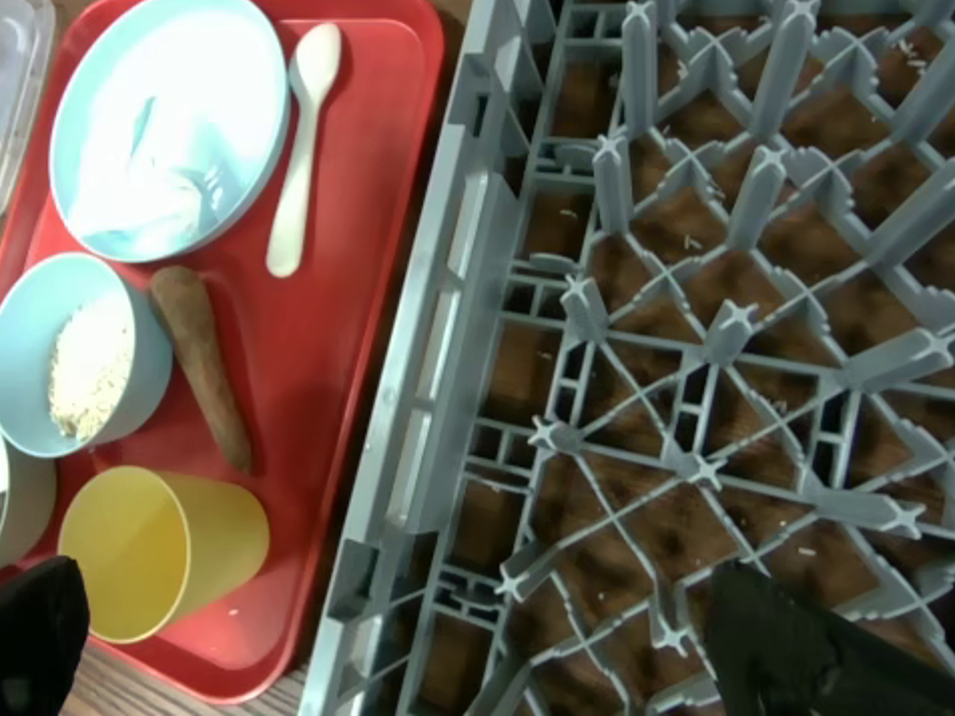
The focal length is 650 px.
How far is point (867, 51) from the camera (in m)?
0.27
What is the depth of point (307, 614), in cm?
33.5
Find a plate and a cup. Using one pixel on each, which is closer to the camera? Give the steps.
Plate: at (167, 141), depth ≈ 42.6 cm
Cup: at (163, 536), depth ≈ 34.8 cm
Compare the depths: 34.8 < 42.6
Answer: cup
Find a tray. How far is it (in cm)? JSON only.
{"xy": [301, 321], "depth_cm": 36.8}
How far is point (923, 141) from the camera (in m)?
0.26
